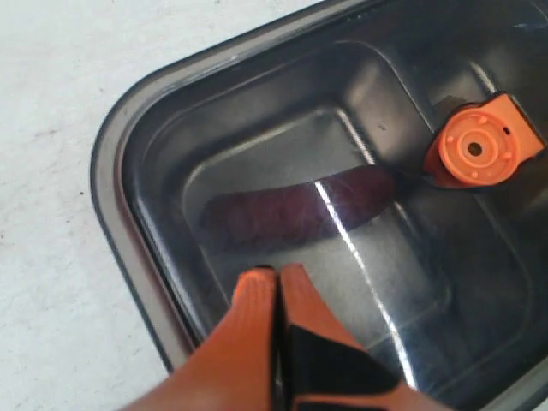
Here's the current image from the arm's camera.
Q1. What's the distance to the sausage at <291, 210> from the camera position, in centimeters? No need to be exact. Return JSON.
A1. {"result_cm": 19}

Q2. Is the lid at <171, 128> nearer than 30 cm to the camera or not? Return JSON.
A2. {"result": true}

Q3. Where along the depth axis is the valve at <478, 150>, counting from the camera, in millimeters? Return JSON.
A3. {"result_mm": 160}

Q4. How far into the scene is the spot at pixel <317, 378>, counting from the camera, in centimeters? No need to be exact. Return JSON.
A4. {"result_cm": 7}

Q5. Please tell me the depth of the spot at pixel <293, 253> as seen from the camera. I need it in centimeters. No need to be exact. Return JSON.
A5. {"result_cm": 20}

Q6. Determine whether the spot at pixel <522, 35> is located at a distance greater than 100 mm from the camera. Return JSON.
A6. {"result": true}

